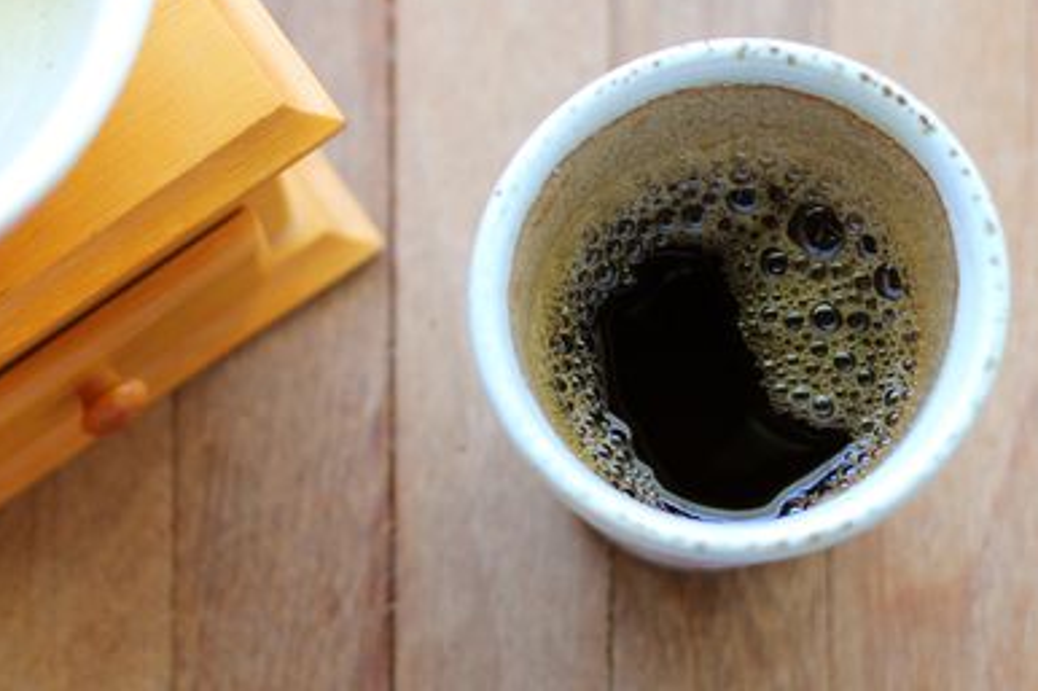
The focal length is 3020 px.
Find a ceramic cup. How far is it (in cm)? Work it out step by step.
Pixel: (937, 399)
Edges: (480, 372), (1001, 232)
Size in the image = sqrt((1001 - 480)^2 + (372 - 232)^2) = 539 px
Actual size: about 8.2 cm
Distance from the camera = focal length * actual size / size in the image = 3020 * 8.2 / 539 = 45.9 cm
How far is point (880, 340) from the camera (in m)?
0.503
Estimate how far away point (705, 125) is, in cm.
48.7
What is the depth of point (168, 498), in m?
0.577
